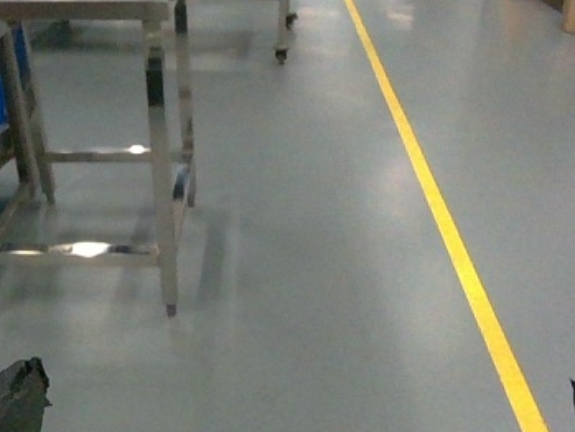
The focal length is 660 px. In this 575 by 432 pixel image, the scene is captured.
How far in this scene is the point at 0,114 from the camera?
210.1cm

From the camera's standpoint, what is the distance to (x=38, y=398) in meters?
0.096

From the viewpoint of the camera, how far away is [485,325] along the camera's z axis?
1.674 m

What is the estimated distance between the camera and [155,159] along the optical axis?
1.424 m

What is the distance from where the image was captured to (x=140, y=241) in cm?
195.9

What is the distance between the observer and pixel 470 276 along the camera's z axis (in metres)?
1.867

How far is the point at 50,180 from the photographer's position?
6.860ft

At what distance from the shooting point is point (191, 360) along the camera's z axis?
4.980 ft

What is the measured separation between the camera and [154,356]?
1518 millimetres

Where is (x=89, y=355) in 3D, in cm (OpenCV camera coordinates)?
(-46.3, 32.7, 151.3)
